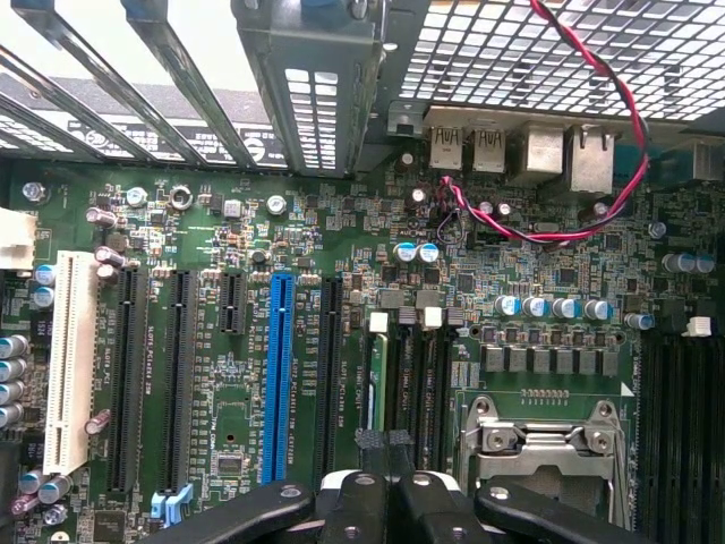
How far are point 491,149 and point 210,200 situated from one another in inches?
4.72

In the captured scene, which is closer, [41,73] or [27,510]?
[41,73]

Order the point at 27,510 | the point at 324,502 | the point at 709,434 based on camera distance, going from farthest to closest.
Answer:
the point at 709,434 > the point at 27,510 > the point at 324,502

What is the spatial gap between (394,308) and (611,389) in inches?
4.18

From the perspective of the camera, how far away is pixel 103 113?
14.1 cm

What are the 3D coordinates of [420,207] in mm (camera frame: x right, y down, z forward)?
(26, -30, 196)

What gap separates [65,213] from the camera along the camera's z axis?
0.611 feet

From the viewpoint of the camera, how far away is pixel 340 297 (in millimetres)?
186

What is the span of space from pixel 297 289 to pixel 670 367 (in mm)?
171

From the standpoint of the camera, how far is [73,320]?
173 millimetres

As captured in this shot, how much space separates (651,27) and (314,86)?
0.085m

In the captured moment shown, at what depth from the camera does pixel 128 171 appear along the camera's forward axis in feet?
0.619

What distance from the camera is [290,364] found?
186 mm

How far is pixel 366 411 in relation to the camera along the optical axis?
18.8 cm

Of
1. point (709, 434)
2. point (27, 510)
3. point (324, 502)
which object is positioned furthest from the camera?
point (709, 434)

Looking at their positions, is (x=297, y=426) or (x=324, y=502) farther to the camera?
(x=297, y=426)

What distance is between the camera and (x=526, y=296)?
198 millimetres

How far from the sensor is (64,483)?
0.591 ft

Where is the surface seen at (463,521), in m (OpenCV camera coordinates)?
(0.018, 0.044, 0.080)

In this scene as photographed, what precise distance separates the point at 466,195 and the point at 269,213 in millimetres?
87

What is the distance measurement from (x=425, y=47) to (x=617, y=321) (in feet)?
0.495

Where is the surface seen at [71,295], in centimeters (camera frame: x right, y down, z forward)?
(-11.4, 0.7, 17.3)
